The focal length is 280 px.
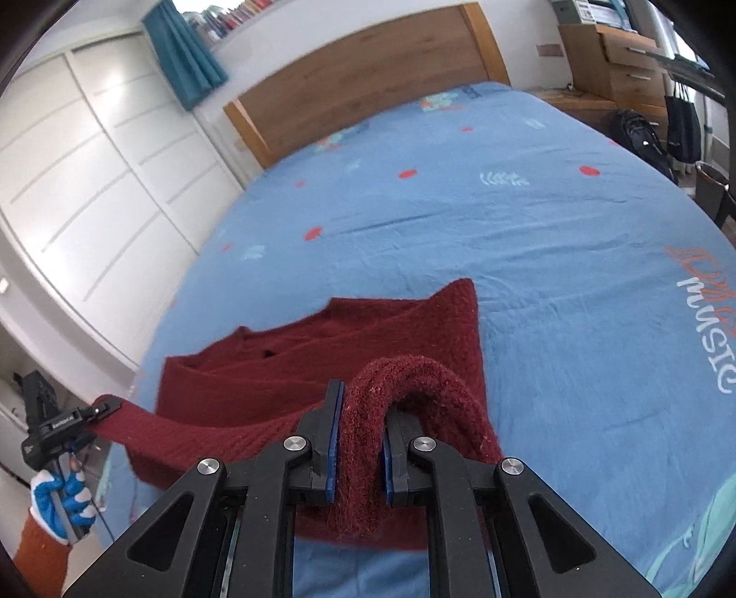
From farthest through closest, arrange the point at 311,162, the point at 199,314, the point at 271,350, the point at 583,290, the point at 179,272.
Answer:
the point at 179,272 → the point at 311,162 → the point at 199,314 → the point at 271,350 → the point at 583,290

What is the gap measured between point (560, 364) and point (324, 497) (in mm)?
229

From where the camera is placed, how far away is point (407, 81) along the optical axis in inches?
43.25

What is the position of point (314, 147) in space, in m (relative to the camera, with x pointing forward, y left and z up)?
(1.256, 0.249, 0.848)

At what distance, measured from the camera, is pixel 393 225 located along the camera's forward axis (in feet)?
1.48

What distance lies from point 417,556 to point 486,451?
0.452ft

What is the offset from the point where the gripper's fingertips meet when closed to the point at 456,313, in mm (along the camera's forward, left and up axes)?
(111, -80, 38)

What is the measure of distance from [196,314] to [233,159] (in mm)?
1521

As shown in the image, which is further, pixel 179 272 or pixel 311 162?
pixel 179 272

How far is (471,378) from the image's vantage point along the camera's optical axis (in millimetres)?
201

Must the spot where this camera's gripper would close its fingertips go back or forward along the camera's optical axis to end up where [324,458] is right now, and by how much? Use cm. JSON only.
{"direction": "back", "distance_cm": 5.9}

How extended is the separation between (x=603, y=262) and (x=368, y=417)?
1.068 feet

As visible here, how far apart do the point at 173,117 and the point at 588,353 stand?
2085 millimetres

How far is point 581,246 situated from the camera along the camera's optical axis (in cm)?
26.5

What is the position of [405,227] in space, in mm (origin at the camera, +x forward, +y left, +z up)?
(432, -67, 138)

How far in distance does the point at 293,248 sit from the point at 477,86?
1.26 m

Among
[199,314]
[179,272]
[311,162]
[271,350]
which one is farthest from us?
[179,272]

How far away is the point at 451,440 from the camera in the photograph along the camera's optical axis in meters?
0.10

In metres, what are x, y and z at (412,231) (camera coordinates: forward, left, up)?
(0.418, -0.075, 0.128)

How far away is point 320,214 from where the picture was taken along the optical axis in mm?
605

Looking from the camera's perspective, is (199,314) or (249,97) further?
(249,97)

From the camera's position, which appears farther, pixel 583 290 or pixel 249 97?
pixel 249 97

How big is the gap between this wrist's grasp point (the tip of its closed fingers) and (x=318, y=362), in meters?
0.17

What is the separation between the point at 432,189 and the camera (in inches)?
19.05

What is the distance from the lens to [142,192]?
0.99m

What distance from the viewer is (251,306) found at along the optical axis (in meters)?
0.48

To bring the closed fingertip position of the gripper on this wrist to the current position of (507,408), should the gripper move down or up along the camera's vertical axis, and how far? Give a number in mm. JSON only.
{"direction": "down", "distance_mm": 40}
